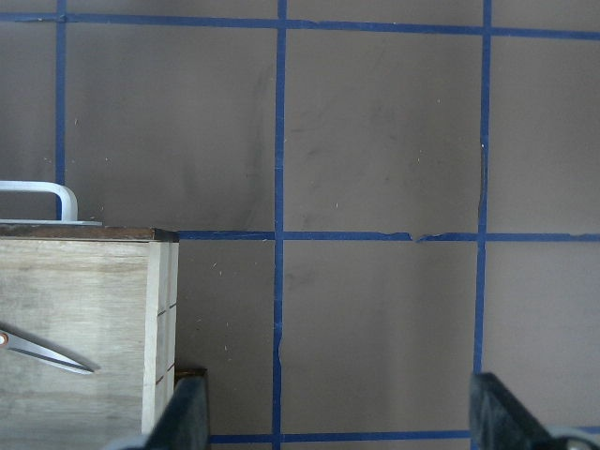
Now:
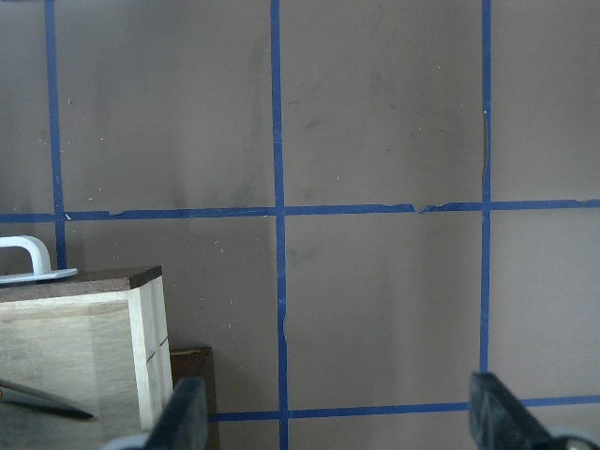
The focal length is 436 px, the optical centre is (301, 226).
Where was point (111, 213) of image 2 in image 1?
hidden
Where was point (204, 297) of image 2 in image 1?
[201, 319]
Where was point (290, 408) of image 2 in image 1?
[283, 431]
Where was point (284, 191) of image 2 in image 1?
[284, 216]
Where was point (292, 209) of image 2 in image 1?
[292, 234]
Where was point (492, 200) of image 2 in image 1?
[488, 231]
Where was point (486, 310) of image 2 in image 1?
[479, 340]
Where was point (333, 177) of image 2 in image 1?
[332, 204]
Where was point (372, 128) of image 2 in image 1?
[372, 158]
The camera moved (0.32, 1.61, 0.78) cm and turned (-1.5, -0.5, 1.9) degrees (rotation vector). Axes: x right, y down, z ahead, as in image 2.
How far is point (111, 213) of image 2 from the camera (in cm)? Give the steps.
Match in image 1: hidden, so can't triangulate
Depth by eye ≈ 48.3 cm
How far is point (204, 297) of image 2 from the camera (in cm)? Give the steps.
Match in image 1: (201, 319)
Lens distortion: small
Corrected for the turn = (201, 319) rotated by (1.5, 0.5, -1.9) degrees = (208, 310)
Parallax in y = 310 - 297 = 13 px
Pixels from centre = 310 - 226 = 84 px
Depth = (focal length × move down - pixels from centre × move ahead) / parallax = (436 × 1.61 - 84 × 0.78) / 13 = (701.96 - 65.52) / 13 = 636.44 / 13 = 49.0 cm
